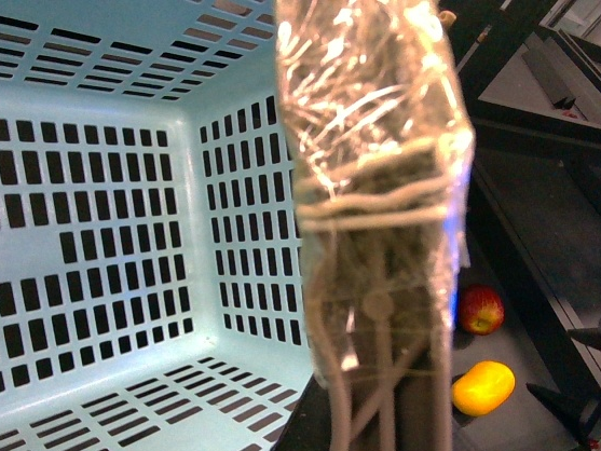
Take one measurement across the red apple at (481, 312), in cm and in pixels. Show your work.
True span ≈ 8.9 cm
Edge pixels: (481, 285), (481, 335)
Span in pixels = 335 − 285 = 50 px
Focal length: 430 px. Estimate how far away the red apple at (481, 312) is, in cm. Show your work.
Depth = focal length × true span / span in pixels = 430 × 8.9 / 50 = 76.5 cm
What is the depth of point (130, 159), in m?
0.32
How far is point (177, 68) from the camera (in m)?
0.28
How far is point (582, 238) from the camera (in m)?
1.01
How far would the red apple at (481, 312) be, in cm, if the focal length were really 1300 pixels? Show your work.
Depth = focal length × true span / span in pixels = 1300 × 8.9 / 50 = 231.4 cm
